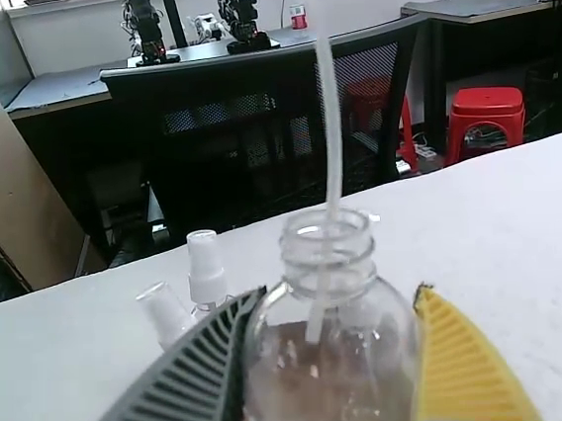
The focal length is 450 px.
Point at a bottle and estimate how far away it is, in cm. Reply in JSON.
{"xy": [341, 388], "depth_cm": 9.4}
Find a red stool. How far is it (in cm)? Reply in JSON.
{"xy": [471, 110], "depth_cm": 160.7}
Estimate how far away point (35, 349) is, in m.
0.355
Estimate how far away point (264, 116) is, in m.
0.650
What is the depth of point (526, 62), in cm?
208.3
